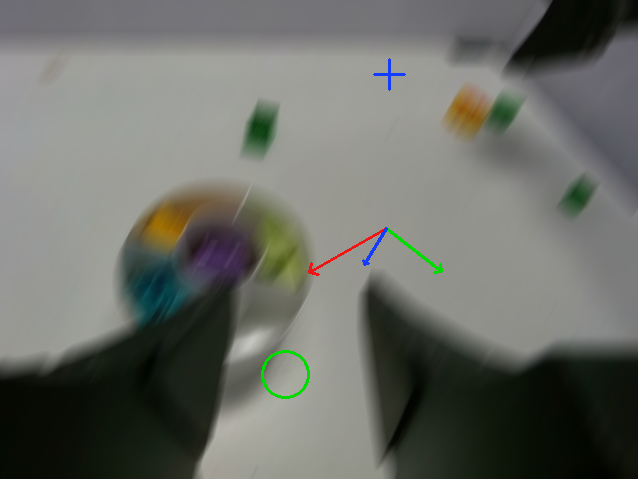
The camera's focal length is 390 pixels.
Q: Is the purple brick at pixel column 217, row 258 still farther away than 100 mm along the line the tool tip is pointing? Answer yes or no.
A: no
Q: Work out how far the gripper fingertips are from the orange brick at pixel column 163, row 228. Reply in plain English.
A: Close to 204 mm.
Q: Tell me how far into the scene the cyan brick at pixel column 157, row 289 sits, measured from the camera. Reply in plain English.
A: Close to 311 mm.
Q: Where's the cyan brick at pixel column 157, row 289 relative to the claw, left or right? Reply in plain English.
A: Looks like left.
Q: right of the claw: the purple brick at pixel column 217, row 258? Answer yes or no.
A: no
